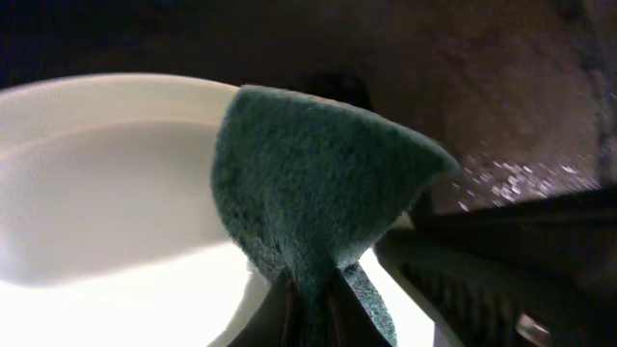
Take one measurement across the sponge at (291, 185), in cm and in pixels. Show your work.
Actual size ≈ 5.0 cm
Edges: (219, 131), (370, 245)
Size in the image = sqrt((370 - 219)^2 + (245 - 131)^2) = 189 px
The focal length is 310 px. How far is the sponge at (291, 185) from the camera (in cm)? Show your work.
Depth = focal length * actual size / size in the image = 310 * 5.0 / 189 = 8.2 cm
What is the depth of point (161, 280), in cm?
10.1
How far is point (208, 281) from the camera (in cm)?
10.6
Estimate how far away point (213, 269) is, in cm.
10.6
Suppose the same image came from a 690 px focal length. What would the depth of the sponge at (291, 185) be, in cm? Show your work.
Depth = focal length * actual size / size in the image = 690 * 5.0 / 189 = 18.3 cm
